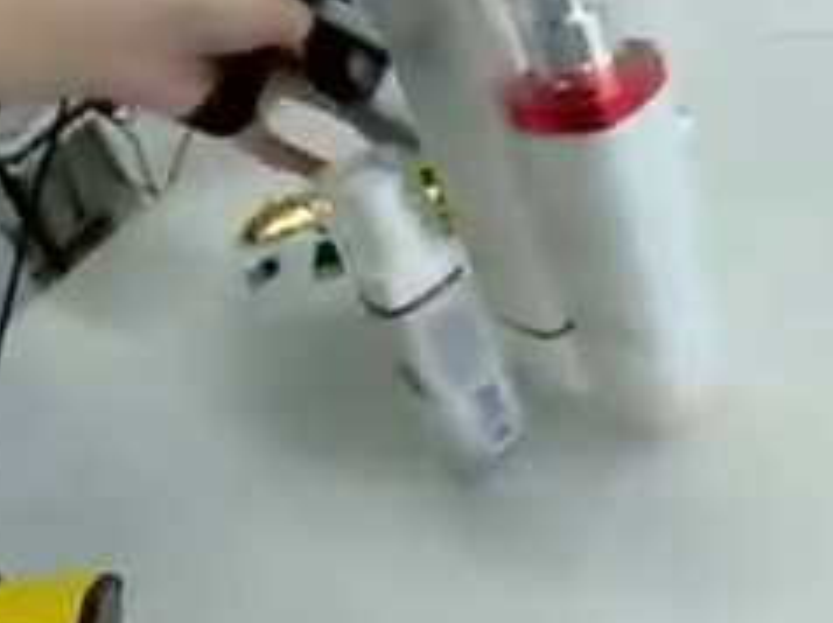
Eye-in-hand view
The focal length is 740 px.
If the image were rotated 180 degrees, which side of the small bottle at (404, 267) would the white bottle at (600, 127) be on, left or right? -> left
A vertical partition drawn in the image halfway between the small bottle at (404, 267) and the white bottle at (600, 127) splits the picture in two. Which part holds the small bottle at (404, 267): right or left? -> left
